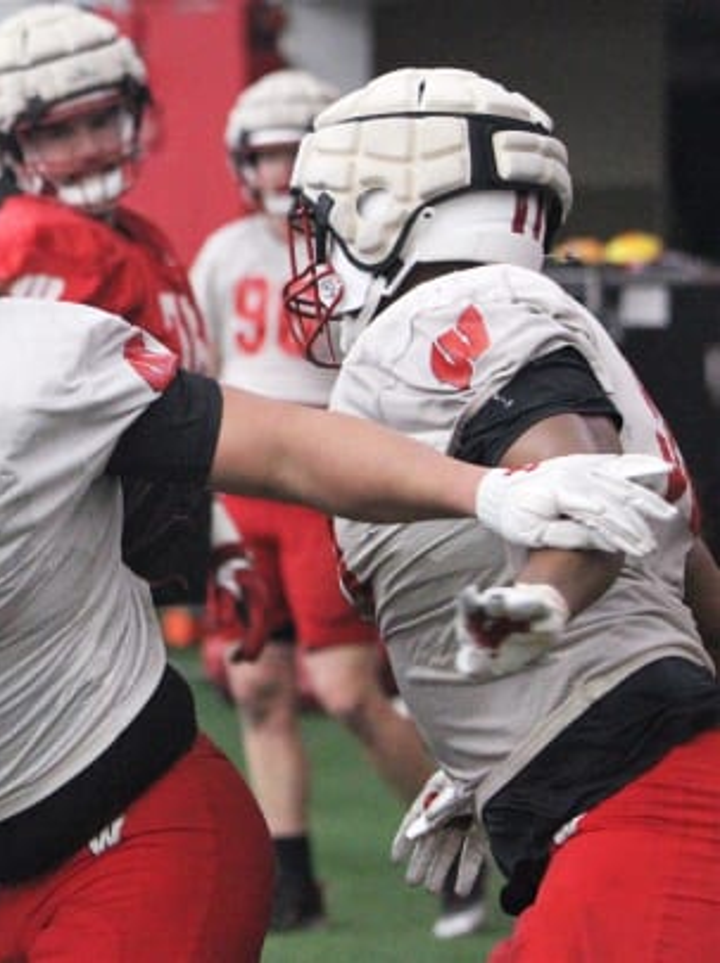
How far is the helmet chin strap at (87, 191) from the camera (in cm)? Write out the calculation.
Opposite edges: (58, 200), (128, 182)
True size ≈ 15.2 cm
Size in pixels = sqrt((128 - 58)^2 + (200 - 182)^2) = 72 px
Focal length ≈ 5610 px
Depth = focal length * true size / size in pixels = 5610 * 15.2 / 72 = 1184.3 cm
